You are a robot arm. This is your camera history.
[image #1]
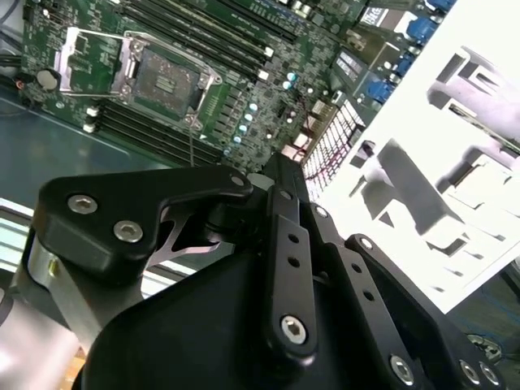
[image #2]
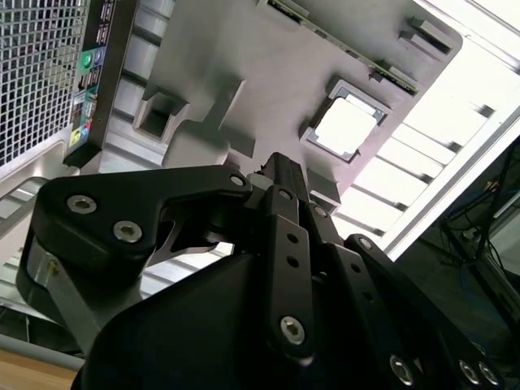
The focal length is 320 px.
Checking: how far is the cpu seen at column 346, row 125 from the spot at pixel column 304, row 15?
about 9.5 centimetres
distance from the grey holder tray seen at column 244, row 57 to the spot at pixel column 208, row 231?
about 20.4 centimetres
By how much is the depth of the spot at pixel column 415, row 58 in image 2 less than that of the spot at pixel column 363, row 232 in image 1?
18.6 centimetres
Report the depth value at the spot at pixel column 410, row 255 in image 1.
about 47.0 centimetres
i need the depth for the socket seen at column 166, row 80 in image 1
about 33.1 centimetres
